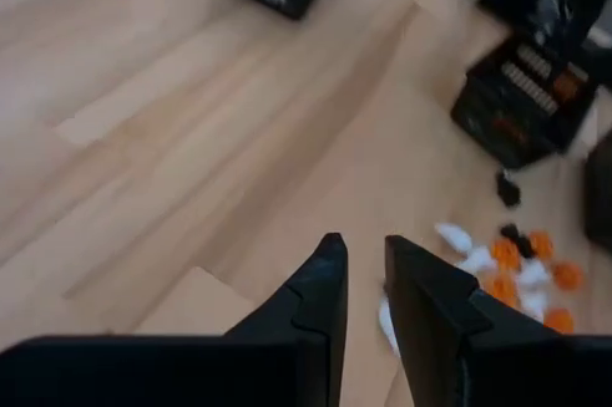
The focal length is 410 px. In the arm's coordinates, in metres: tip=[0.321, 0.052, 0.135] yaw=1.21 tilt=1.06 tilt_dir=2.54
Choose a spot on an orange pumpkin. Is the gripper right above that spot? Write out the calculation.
Orange pumpkin: at (504, 249)
Going straight down, the gripper lands at: (256, 374)
Error right in the picture ≈ 0.183 m
Error up in the picture ≈ 0.104 m
Picture right, in the arm's axes = (cos(yaw), sin(yaw)) = (cos(1.21), sin(1.21)) = (0.353, 0.936)
Picture up, in the arm's axes = (-sin(yaw), cos(yaw)) = (-0.936, 0.353)
Move = error right * picture right + error up * picture up = 0.183 * (0.353, 0.936) + 0.104 * (-0.936, 0.353) = (-0.033, 0.208) m
New position = tip + move = (0.321, 0.052) + (-0.033, 0.208) = (0.288, 0.260) m
Length of the move = sqrt((-0.033)^2 + 0.208^2) = 0.211 m
Lined up (within 0.02 m)? 0.211 >= 0.02, so no
